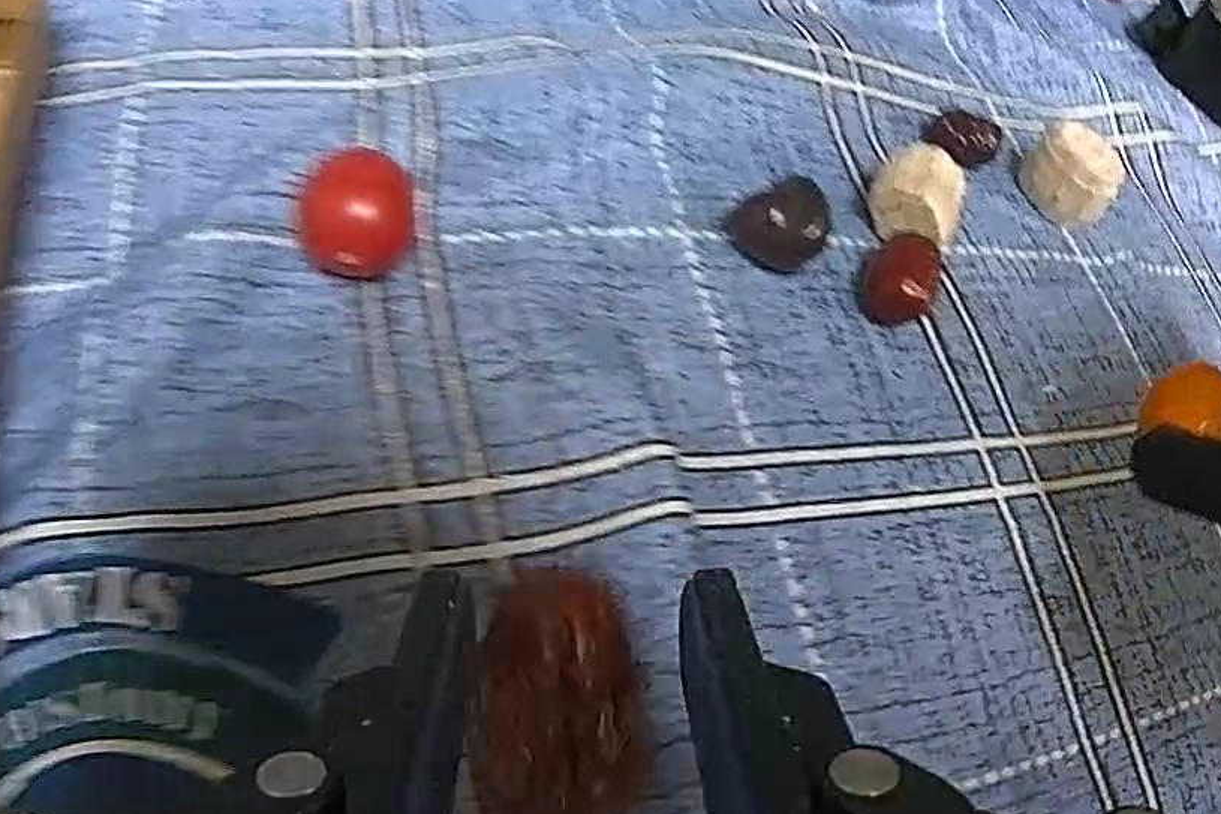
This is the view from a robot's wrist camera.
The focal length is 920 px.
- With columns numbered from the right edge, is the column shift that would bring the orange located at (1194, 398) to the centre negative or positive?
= positive
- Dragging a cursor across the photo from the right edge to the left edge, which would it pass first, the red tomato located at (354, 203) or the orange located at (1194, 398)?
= the orange
